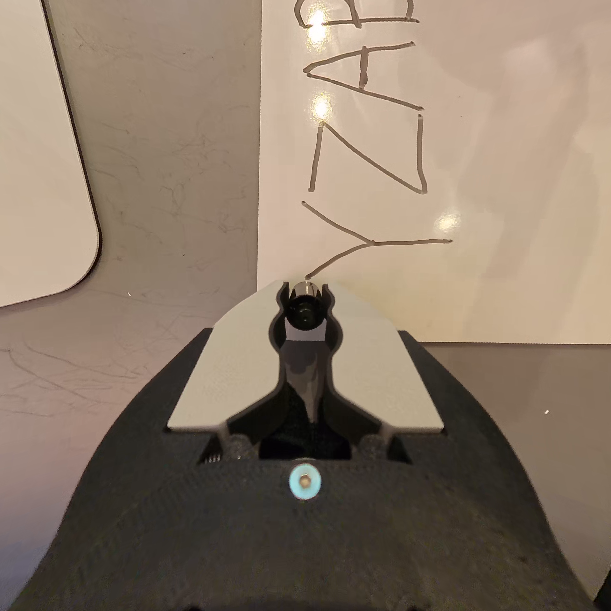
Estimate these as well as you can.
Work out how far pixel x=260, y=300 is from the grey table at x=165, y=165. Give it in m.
About 0.107 meters
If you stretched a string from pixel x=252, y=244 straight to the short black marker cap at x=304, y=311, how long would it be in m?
About 0.060 meters
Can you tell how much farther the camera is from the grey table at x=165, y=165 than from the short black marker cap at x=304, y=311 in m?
About 0.035 meters
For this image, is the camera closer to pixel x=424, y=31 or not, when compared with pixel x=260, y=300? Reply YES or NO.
NO
